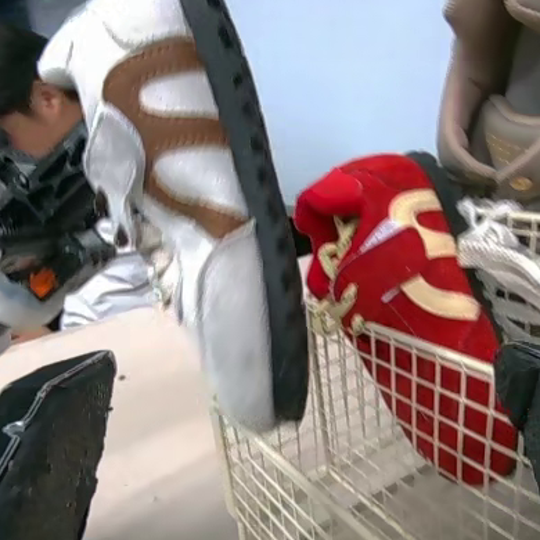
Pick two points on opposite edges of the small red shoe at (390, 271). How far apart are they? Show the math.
True size ≈ 15.1 cm
Opposite edges: (359, 159), (448, 476)
Size in the image = √((448 - 359)² + (476 - 159)²) = 329 px
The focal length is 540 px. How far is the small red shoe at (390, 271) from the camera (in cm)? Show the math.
Depth = focal length · true size / size in the image = 540 · 15.1 / 329 = 24.8 cm
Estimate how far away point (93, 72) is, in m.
0.17
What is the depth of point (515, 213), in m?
0.25
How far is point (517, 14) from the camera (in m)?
0.20
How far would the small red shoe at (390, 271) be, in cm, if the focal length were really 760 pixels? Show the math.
Depth = focal length · true size / size in the image = 760 · 15.1 / 329 = 34.9 cm
